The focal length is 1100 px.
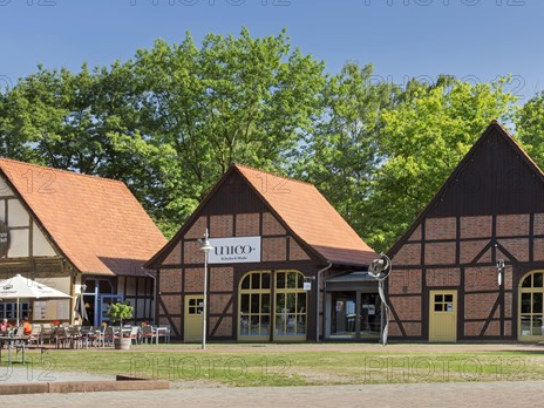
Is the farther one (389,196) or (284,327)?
(389,196)

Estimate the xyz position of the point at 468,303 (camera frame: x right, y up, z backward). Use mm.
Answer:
(6626, -3344, -37334)

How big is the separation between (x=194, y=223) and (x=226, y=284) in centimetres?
284

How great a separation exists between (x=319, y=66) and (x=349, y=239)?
12.2 meters

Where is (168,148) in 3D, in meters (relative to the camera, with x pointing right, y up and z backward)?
(-4.99, 2.68, -52.92)

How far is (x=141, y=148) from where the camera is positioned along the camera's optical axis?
5257 cm

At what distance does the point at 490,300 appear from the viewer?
1456 inches

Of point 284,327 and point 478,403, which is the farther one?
point 284,327

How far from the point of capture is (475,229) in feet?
123

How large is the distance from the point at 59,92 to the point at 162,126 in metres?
6.71

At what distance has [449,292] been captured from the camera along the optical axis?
37760 millimetres

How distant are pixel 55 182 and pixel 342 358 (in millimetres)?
25430

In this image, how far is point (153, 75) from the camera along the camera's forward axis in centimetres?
5511

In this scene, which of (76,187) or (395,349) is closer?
(395,349)

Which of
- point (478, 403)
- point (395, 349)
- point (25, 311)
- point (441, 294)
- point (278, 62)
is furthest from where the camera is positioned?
point (278, 62)

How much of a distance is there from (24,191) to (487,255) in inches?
751

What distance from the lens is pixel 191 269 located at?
42.4m

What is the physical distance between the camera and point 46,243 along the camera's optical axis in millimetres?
43967

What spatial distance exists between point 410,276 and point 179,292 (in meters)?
9.44

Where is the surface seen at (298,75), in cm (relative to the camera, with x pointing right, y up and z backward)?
(130, 634, -5451)

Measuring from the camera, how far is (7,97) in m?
59.1

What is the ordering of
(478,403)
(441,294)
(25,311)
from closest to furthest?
(478,403) → (441,294) → (25,311)

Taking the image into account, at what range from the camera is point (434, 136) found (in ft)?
166
